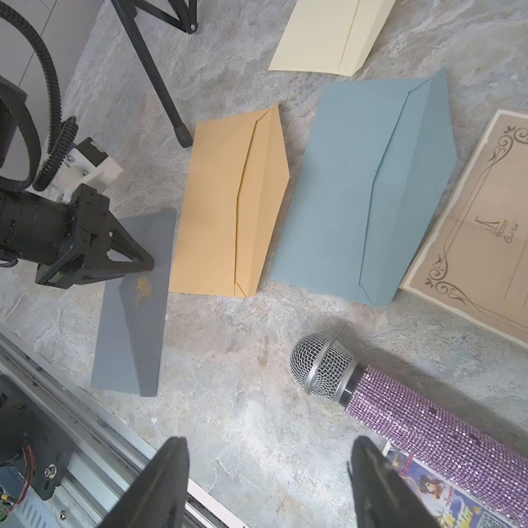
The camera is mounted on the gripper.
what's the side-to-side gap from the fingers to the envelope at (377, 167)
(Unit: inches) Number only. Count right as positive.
+4.3
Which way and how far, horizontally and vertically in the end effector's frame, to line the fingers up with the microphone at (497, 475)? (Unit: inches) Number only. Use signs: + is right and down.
(+5.9, +4.0)
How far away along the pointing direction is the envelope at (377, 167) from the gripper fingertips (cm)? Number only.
25.2
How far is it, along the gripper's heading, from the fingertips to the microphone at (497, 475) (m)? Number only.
0.056
